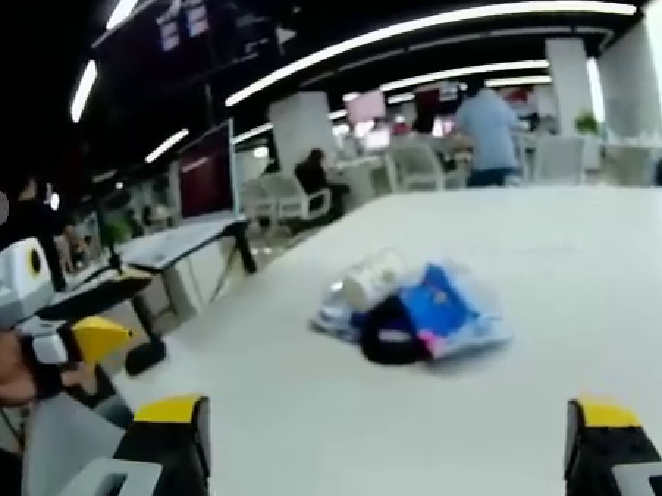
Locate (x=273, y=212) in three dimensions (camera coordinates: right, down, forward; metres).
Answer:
(-0.732, -0.456, 3.905)

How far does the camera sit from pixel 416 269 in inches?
22.34

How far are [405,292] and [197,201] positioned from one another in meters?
0.699

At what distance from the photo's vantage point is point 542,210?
2.257 ft

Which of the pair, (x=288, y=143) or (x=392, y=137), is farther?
(x=288, y=143)

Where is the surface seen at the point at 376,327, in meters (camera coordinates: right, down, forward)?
(0.058, 0.105, 0.396)

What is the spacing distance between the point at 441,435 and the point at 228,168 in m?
0.703

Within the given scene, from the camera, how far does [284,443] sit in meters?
0.269

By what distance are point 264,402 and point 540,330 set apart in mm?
347

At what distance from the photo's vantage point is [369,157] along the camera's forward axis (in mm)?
3975

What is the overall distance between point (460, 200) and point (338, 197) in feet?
9.401

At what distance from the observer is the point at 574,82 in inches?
141.56

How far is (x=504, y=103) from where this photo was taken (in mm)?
2359

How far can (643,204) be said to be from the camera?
533 millimetres

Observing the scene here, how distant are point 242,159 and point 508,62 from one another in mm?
5225

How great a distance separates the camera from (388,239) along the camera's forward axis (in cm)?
76.5

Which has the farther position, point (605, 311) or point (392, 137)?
point (392, 137)

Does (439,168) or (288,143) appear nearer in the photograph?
(439,168)

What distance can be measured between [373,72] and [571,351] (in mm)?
6418

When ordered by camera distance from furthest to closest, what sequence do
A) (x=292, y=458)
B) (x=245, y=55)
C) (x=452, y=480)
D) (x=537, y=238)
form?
1. (x=245, y=55)
2. (x=537, y=238)
3. (x=292, y=458)
4. (x=452, y=480)

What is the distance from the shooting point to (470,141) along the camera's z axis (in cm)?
251.8

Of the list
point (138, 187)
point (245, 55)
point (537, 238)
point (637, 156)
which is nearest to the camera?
point (537, 238)

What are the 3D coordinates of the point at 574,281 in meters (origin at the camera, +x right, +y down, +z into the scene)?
(0.367, 0.047, 0.366)
